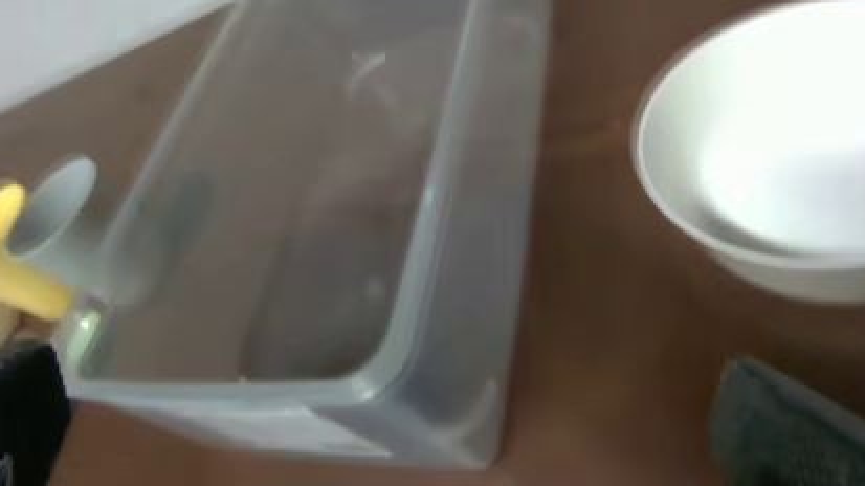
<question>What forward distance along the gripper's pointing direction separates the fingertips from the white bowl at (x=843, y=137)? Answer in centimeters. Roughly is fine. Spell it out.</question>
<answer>seventeen centimetres</answer>
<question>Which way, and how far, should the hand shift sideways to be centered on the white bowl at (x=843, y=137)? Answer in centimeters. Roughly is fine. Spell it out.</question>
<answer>right eighteen centimetres</answer>
